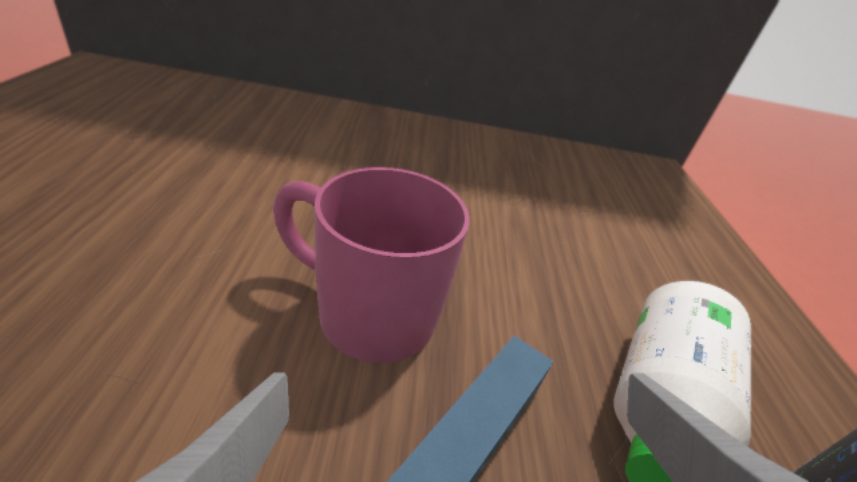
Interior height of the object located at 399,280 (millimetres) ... 67 mm
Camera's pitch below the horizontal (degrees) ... 37°
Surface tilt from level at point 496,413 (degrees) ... 0°
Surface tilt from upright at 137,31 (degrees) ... 0°
